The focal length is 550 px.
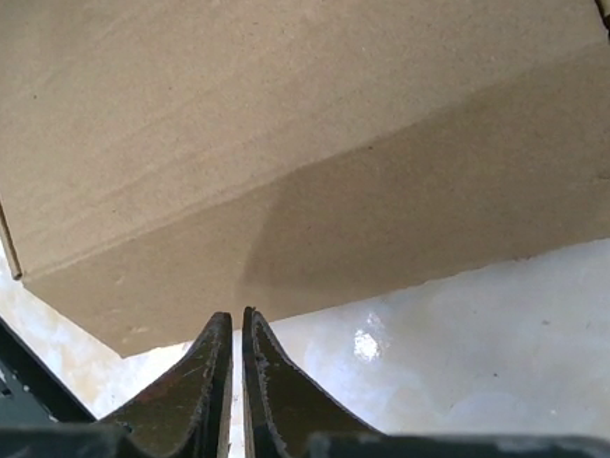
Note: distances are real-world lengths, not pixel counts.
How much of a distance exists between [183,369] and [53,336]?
181 millimetres

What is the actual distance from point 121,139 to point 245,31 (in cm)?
4.6

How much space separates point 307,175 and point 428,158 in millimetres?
26

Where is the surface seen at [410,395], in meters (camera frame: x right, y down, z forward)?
(0.033, 0.052, 0.172)

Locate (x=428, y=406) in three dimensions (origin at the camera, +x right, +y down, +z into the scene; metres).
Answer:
(0.038, 0.054, 0.170)

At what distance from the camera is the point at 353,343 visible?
179mm

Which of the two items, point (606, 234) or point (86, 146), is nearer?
point (606, 234)

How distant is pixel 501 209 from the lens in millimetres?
124

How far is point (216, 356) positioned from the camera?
10.6 centimetres

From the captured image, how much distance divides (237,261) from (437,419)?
80mm

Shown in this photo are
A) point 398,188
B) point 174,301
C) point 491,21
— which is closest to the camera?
point 491,21

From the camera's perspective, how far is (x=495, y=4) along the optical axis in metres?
0.100

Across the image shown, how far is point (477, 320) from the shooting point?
0.526 feet

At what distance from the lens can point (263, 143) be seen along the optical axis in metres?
0.125

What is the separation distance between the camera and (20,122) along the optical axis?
163 millimetres

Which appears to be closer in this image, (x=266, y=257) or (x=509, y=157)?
(x=509, y=157)

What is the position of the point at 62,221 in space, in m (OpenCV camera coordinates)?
(-0.073, -0.002, 0.159)

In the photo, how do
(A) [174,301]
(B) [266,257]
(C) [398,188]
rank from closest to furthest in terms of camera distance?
(C) [398,188]
(B) [266,257]
(A) [174,301]

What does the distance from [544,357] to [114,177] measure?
5.01 inches

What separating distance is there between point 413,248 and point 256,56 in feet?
0.192

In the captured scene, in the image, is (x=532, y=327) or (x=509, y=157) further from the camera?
(x=532, y=327)

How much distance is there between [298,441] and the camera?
0.225 feet

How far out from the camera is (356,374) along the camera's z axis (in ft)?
0.590
